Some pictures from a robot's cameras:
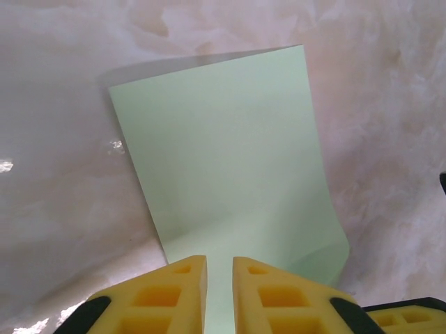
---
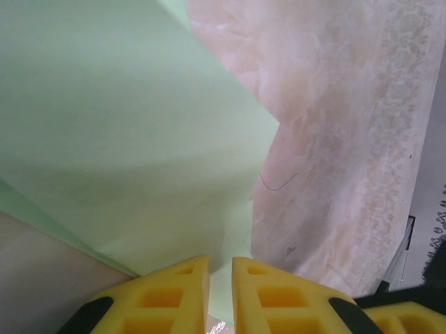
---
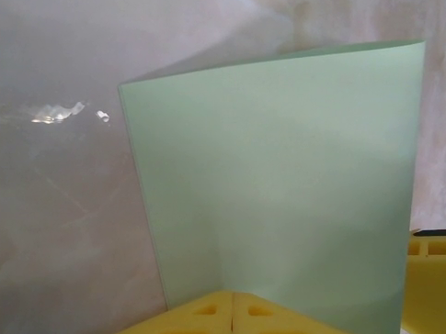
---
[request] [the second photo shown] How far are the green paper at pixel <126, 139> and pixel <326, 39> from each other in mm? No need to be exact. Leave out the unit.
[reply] 112
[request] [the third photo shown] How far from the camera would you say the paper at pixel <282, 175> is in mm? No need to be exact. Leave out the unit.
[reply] 83
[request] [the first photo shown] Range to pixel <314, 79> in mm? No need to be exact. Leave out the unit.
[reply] 139
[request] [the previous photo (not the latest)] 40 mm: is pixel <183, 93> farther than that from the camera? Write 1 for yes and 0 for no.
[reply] 1
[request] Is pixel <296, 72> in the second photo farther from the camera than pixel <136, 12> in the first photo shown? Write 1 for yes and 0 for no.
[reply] 1
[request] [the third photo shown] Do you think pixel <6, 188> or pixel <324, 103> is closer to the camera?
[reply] pixel <6, 188>
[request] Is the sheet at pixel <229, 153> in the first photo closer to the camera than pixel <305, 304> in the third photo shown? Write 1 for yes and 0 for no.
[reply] 0
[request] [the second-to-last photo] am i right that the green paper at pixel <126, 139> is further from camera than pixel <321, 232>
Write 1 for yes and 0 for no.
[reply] 0
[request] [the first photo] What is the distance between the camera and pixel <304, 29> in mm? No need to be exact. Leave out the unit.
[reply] 132
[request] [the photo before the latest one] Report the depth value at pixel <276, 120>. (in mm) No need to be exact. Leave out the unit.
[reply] 112
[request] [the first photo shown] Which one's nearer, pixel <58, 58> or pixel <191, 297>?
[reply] pixel <191, 297>
